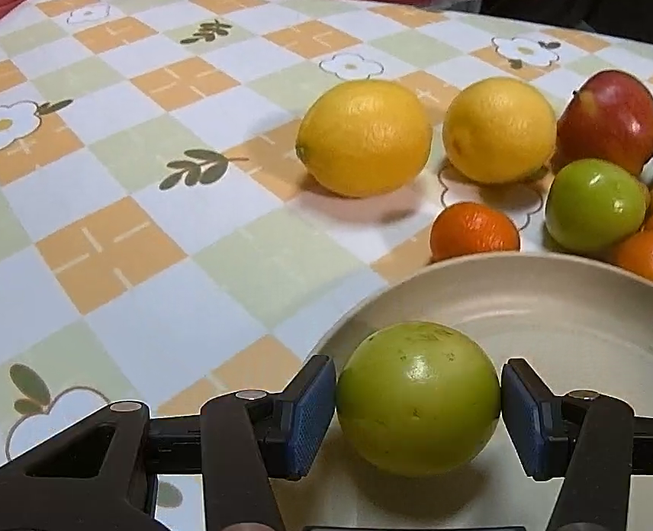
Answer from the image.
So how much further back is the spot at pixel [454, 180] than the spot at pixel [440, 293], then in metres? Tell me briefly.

Approximately 0.081 metres.

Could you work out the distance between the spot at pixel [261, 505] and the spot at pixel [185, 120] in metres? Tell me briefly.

About 0.282 metres apart.

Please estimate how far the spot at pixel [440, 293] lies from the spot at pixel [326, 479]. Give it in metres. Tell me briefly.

~0.082 metres

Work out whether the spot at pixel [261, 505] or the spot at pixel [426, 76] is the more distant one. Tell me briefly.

My answer is the spot at pixel [426, 76].

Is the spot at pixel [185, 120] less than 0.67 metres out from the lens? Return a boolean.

True

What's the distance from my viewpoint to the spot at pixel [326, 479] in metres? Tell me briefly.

0.171 metres from the camera.

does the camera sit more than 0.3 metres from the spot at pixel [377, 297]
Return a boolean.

False

